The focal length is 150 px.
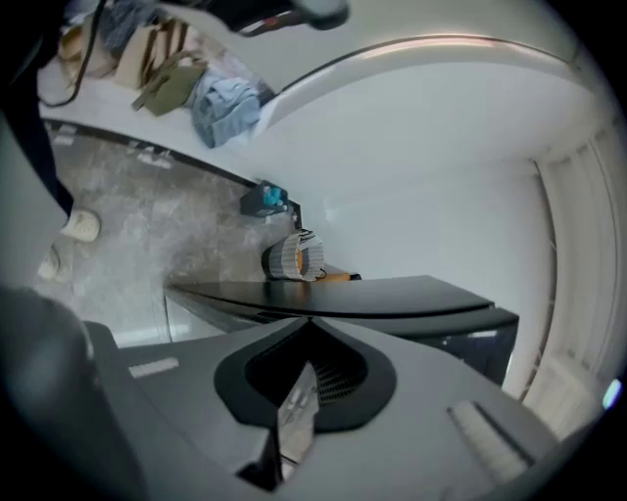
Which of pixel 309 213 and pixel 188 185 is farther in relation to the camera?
pixel 309 213

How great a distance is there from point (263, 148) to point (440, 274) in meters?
1.68

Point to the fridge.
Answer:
[393, 299]

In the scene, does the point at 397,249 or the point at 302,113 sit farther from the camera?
the point at 397,249

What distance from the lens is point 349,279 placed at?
136.8 centimetres

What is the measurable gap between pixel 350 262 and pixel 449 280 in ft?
3.17

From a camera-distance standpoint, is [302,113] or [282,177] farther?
[282,177]

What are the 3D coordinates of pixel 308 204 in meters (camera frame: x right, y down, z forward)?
(-0.047, -0.475, 1.536)

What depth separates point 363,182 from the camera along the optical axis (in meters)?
1.21

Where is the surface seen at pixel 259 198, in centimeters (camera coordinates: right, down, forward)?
(-34.9, -33.0, 90.8)

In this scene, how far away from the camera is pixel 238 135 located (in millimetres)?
611

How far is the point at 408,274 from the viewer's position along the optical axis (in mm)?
1222

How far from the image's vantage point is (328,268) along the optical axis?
1.56 m

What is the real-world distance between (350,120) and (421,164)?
0.78 m

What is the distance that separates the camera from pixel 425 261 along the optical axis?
1.15 meters

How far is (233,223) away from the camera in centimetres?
97.5

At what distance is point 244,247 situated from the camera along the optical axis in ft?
3.39

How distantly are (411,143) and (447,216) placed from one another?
76.0 centimetres
